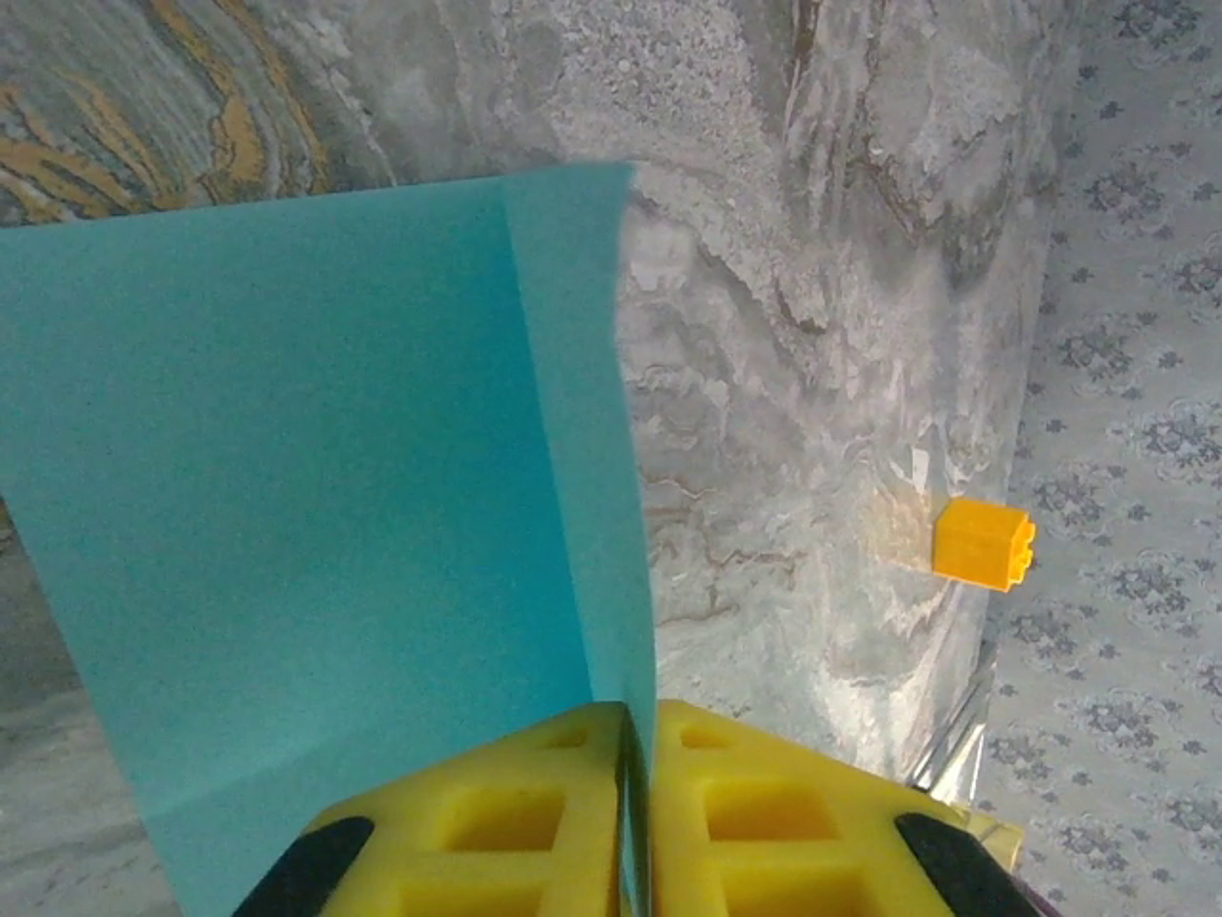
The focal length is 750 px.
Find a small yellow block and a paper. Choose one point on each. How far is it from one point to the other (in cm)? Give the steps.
Small yellow block: pixel (982, 539), depth ≈ 38.1 cm
Paper: pixel (319, 482), depth ≈ 10.4 cm
Gap in the image plane ≈ 23.0 cm
Depth gap = 38.1 − 10.4 = 27.7 cm
Distance = √(gap in the image plane² + depth gap²) = √(23.0² + 27.7²) = 36.0 cm
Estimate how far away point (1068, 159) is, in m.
0.544
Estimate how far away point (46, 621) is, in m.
0.085
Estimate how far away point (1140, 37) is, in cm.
50.5
